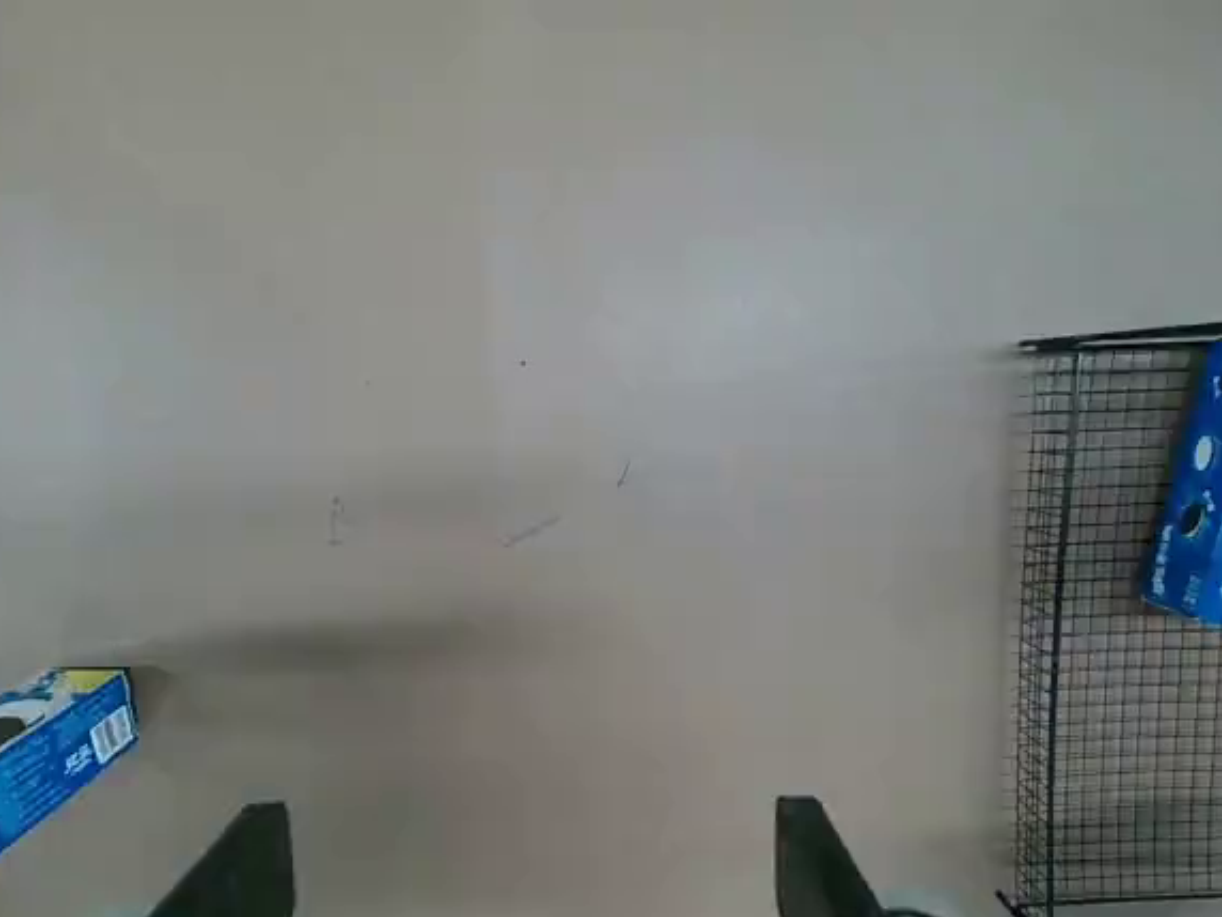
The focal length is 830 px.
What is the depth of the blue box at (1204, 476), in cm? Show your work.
True size ≈ 16.0 cm
Endpoints: (1204, 368), (1204, 620)
Size in the image = 620 - 368 = 252 px
Distance from the camera = focal length · true size / size in the image = 830 · 16.0 / 252 = 52.7 cm
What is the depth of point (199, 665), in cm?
57.1
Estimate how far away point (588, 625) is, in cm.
56.6
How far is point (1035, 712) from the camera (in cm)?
57.4
